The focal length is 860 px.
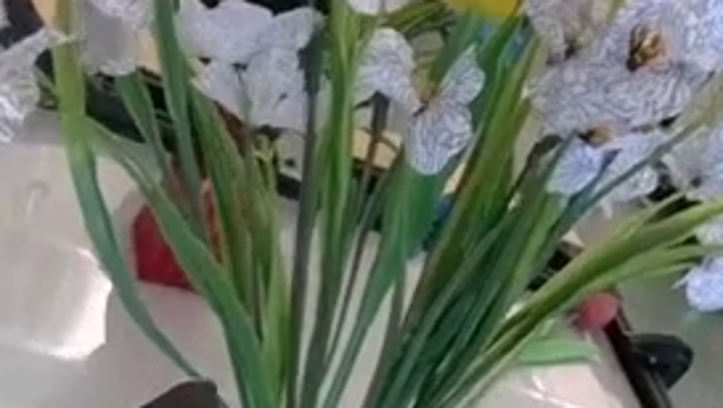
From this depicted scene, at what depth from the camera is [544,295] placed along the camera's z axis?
0.779 feet

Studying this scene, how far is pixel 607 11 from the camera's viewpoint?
0.683ft

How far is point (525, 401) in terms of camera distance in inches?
23.95

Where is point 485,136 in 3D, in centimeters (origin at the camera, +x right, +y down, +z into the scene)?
(3.1, -1.7, 21.6)

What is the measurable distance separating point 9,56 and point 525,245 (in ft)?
0.427

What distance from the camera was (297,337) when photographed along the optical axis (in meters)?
0.228

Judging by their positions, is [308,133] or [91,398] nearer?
[308,133]

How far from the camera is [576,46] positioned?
0.675 feet

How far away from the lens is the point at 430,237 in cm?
23.4

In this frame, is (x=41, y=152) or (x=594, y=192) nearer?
(x=594, y=192)

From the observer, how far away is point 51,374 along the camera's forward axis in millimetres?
417

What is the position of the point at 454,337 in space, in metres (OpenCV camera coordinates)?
(0.026, 0.037, 0.238)

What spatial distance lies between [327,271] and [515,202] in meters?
0.051

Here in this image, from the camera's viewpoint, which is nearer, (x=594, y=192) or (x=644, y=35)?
(x=644, y=35)

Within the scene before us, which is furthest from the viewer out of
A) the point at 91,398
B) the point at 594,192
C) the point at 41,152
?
the point at 41,152

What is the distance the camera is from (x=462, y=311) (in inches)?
9.21

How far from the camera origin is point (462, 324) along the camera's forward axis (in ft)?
0.773

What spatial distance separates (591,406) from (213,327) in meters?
0.312

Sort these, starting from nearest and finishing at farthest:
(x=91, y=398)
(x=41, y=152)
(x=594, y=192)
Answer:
(x=594, y=192) → (x=91, y=398) → (x=41, y=152)

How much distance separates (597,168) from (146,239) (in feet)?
1.160

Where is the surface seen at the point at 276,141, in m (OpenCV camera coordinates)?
(-0.021, -0.015, 0.221)

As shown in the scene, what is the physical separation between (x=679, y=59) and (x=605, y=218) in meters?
0.061

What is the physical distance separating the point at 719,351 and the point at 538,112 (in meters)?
3.308
